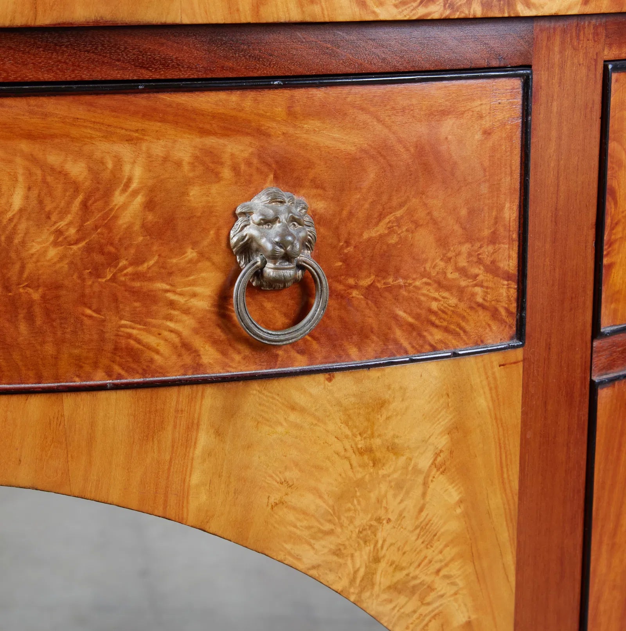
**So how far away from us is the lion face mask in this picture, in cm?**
63.0 cm

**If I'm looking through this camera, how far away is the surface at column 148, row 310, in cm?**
64.2 cm

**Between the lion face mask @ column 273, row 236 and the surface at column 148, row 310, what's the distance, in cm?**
7.2 cm

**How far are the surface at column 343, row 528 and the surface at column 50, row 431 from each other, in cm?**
16.5 cm

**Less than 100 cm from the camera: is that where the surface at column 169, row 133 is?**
yes

